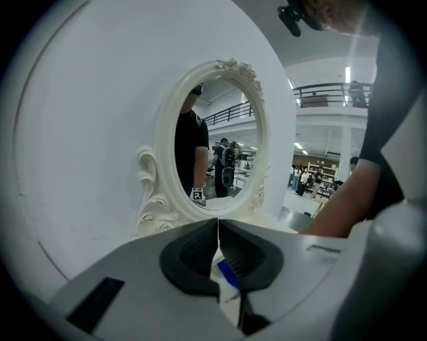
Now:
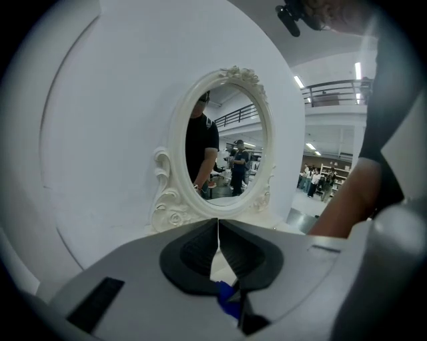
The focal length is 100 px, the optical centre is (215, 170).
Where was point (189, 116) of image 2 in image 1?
[179, 110]
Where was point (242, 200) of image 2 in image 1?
[237, 202]
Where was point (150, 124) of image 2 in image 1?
[133, 118]
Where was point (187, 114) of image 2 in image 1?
[176, 109]
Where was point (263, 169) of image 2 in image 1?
[257, 169]
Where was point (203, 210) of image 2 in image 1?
[195, 217]
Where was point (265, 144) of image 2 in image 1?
[259, 144]
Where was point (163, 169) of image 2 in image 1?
[148, 172]
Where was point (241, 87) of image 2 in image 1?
[237, 82]
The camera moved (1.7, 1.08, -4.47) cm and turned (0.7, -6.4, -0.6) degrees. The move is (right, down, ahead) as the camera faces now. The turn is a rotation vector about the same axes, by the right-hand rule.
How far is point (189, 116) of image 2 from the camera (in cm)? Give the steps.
Same point in image 1: (179, 110)
Lens distortion: too large to triangulate
Depth ≈ 29.6 cm
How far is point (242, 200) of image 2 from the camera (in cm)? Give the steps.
Same point in image 1: (237, 202)
Lens distortion: small
With the camera's turn undone = (237, 202) rotated by (-0.7, 6.4, 0.6) degrees = (249, 205)
Parallax in x = 249 - 242 = 7 px, too small to triangulate
Depth ≈ 51.7 cm
